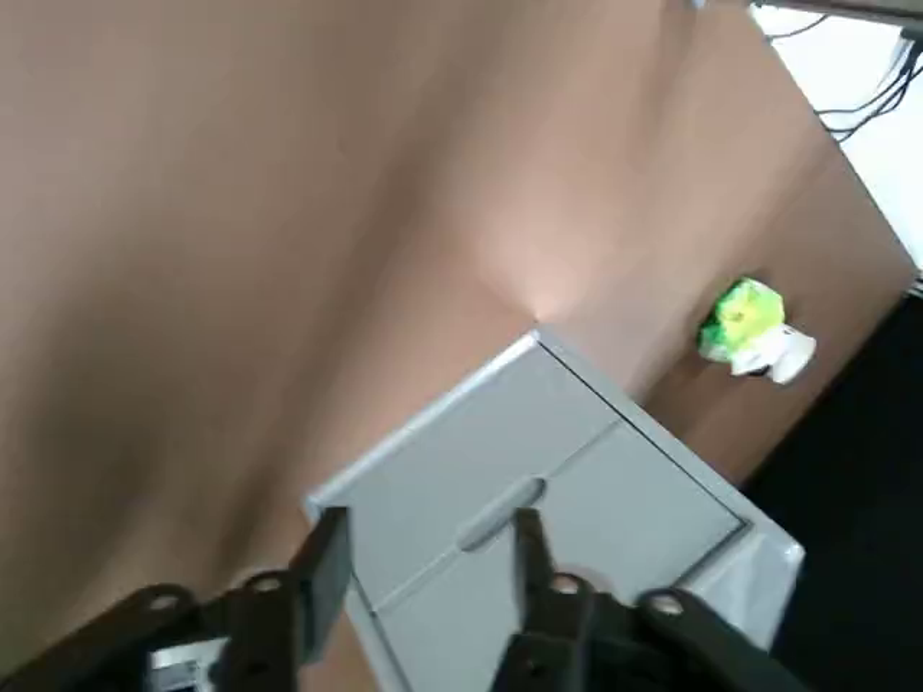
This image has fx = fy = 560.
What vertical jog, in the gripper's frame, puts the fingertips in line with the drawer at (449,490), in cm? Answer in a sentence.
Go 13.9 centimeters down.
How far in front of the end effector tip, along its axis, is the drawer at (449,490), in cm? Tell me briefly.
Something like 39.4 centimeters.
